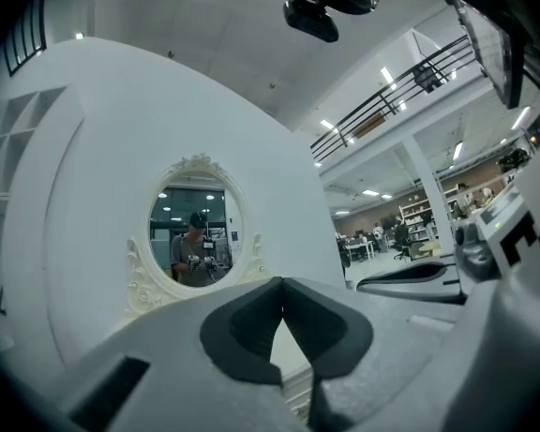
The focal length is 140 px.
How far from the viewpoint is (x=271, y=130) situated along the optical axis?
1.128 m

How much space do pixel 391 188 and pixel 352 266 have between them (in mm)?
3355

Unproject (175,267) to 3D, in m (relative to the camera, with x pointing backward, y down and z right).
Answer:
(-0.561, 0.232, -0.423)

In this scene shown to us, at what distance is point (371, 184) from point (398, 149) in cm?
194.5

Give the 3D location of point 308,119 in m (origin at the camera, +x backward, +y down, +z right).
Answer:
(-4.228, -3.397, 1.321)

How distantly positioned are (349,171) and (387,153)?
945 mm

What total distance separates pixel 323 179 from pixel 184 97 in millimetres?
3421

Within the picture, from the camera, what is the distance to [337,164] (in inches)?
119.13

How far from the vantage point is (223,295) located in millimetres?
81

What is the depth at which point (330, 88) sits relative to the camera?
302.0 centimetres

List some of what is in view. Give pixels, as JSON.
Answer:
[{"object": "mirror", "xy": [196, 230]}]

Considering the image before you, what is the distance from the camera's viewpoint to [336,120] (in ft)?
13.184

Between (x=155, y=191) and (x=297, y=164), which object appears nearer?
(x=155, y=191)

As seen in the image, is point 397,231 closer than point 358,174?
No

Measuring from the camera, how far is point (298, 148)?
4.172ft

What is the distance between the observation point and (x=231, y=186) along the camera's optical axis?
757 millimetres

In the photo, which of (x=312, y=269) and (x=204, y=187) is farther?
(x=312, y=269)

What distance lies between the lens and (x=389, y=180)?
371.6cm
